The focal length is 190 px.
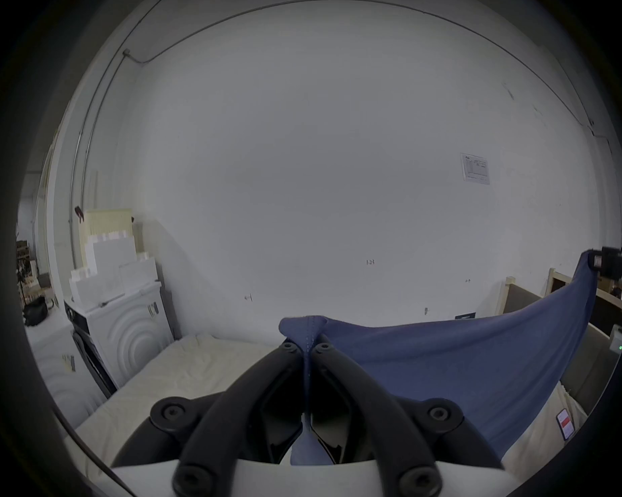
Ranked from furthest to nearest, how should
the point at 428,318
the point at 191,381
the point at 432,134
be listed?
the point at 428,318 → the point at 432,134 → the point at 191,381

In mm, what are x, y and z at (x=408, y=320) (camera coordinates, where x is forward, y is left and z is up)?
(905, -534, -391)

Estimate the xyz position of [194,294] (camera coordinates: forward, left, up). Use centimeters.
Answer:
(104.1, 73.6, -29.2)

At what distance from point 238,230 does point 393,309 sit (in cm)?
91.4

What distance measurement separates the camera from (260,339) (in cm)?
101.8

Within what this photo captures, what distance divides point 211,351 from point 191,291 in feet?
1.380

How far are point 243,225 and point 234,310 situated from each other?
0.498m

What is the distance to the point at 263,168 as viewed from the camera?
88.5 centimetres

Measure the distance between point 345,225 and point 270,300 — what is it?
1.791 feet

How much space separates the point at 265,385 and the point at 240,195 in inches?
38.76

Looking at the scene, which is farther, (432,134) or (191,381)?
(432,134)

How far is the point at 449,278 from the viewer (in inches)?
33.56

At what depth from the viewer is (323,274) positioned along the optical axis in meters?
0.925

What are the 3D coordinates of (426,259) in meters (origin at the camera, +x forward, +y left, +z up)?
(0.856, -0.588, -0.052)

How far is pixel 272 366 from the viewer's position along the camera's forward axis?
2.82 inches

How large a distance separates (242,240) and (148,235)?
0.820m

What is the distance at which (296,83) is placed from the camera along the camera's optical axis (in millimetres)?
790

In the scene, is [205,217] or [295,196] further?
[205,217]

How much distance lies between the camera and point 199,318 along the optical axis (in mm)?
1061

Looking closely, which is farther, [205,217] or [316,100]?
[205,217]

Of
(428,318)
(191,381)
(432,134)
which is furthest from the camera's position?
(428,318)

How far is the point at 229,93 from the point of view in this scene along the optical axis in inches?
32.81

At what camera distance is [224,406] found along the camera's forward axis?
0.044 m
